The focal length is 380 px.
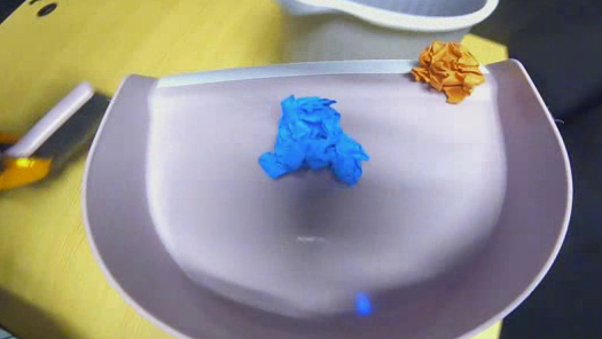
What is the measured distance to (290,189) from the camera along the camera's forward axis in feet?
0.580

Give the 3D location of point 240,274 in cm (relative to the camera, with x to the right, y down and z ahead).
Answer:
(-2.9, 5.5, 16.1)

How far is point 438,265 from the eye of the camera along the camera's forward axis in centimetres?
15.5

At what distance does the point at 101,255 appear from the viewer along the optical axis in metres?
0.125

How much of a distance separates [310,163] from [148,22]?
1.749ft

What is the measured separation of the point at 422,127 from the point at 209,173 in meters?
0.112

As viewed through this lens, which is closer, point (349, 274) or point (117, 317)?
point (349, 274)

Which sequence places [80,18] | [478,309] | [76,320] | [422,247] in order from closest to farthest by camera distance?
[478,309] < [422,247] < [76,320] < [80,18]

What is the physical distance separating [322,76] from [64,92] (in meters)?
0.492

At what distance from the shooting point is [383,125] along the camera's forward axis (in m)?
0.181

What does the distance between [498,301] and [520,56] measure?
56.7 centimetres

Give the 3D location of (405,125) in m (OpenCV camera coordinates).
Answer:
(0.053, -0.026, 0.180)

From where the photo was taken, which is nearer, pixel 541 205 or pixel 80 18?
pixel 541 205

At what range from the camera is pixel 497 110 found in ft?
0.580

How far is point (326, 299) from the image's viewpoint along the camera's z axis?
0.153 metres

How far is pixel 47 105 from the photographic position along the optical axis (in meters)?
0.476

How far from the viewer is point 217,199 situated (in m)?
0.178

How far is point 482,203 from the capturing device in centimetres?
16.2

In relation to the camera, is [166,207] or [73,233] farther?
[73,233]

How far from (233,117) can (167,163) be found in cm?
4.5

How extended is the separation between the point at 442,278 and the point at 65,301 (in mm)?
430

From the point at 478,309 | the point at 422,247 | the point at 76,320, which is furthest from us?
the point at 76,320

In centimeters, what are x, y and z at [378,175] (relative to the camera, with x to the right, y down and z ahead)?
(3.8, 0.3, 17.5)
